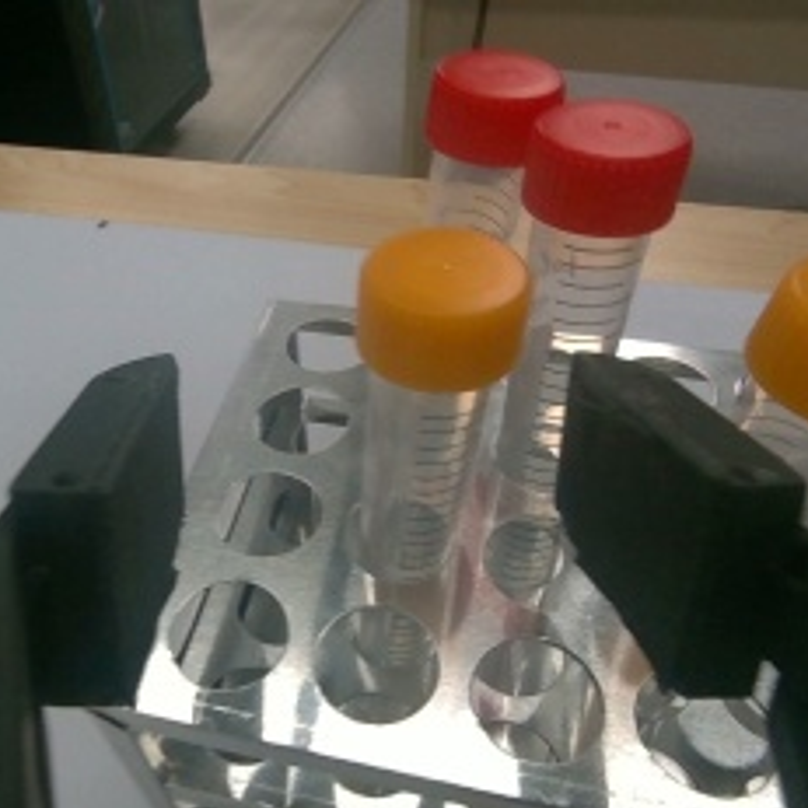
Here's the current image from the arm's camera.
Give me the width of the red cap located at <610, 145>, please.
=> about 20 mm
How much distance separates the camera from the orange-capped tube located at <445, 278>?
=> about 90 mm
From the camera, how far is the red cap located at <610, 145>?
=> about 97 mm
